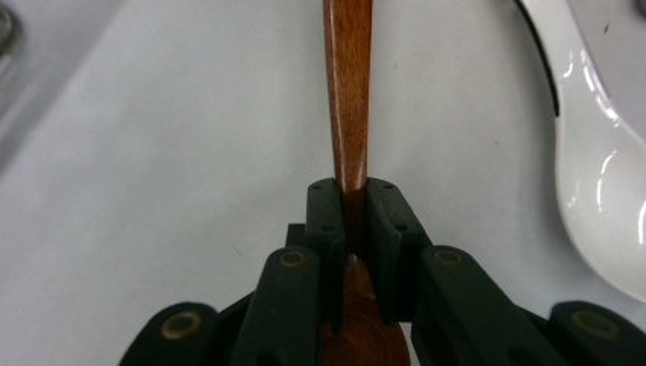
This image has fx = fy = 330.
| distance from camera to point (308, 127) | 12 centimetres |
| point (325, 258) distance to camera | 7 centimetres |
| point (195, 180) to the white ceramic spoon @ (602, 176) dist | 14 centimetres |
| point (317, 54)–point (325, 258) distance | 8 centimetres |
